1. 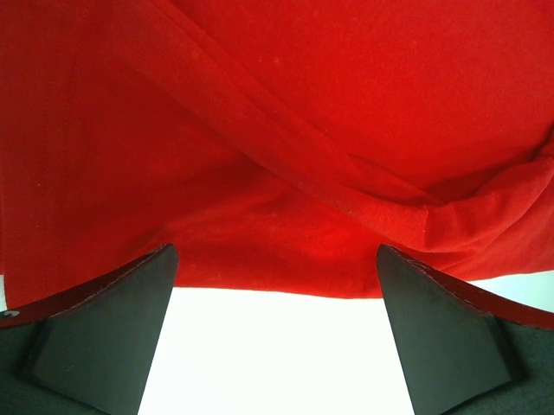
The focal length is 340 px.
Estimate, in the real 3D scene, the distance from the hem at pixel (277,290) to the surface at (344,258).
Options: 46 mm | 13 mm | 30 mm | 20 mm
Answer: 46 mm
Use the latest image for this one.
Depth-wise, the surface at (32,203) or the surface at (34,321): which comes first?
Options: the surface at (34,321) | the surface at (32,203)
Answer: the surface at (34,321)
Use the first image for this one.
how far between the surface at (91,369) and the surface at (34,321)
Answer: 23 mm
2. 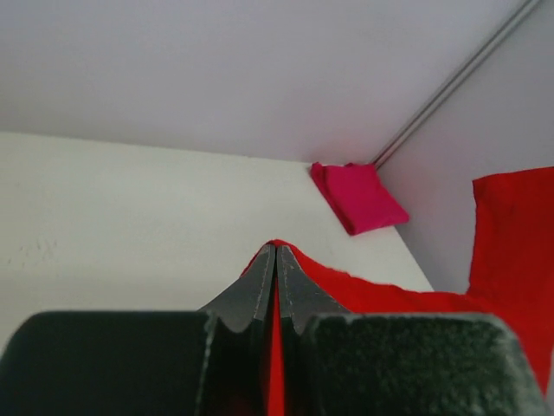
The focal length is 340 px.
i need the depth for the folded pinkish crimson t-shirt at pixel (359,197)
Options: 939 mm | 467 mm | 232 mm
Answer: 939 mm
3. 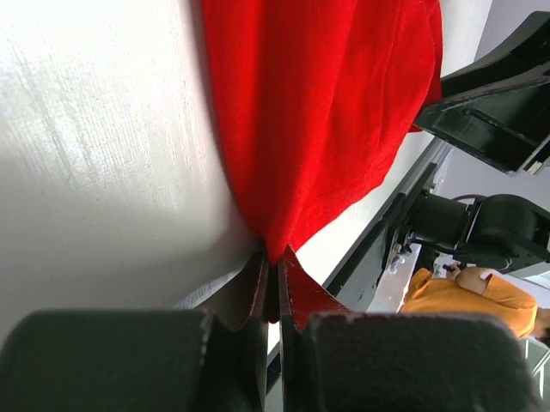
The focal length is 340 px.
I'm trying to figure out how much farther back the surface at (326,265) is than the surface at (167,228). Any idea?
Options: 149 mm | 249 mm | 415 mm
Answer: 149 mm
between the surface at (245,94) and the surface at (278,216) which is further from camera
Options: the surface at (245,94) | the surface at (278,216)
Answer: the surface at (278,216)
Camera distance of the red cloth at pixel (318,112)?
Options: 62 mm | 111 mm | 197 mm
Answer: 111 mm
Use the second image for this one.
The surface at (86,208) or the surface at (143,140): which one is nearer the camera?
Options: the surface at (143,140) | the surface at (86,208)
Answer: the surface at (86,208)
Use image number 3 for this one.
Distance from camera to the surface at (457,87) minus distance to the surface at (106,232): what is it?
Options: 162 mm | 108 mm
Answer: 162 mm
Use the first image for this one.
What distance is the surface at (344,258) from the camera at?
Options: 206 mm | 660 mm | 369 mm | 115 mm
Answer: 206 mm
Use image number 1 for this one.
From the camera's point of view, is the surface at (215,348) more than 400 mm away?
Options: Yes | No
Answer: No
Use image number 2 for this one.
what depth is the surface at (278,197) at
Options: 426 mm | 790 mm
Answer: 790 mm
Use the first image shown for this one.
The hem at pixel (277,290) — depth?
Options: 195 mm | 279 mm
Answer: 195 mm
